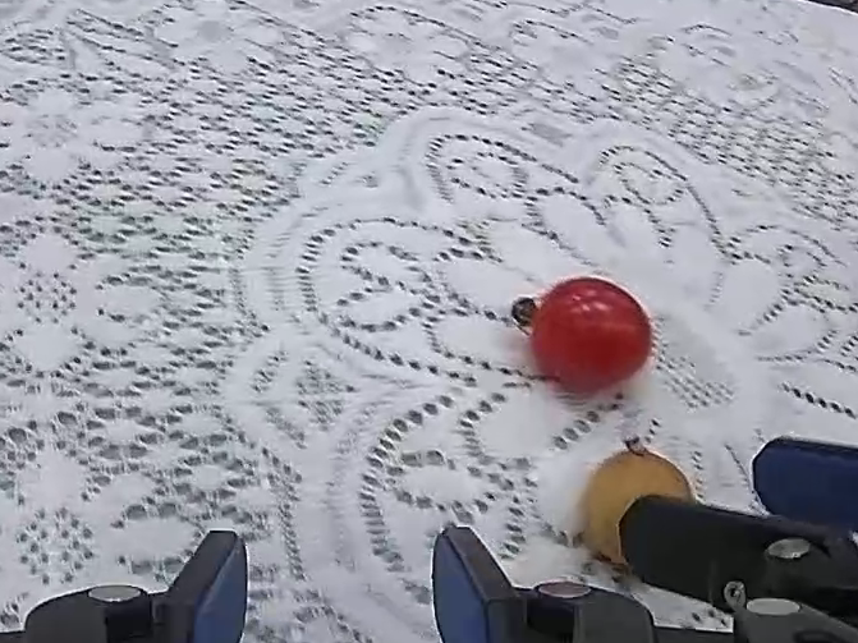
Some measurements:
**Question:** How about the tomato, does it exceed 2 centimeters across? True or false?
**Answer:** true

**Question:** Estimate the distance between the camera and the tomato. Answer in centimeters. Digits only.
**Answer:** 23.9

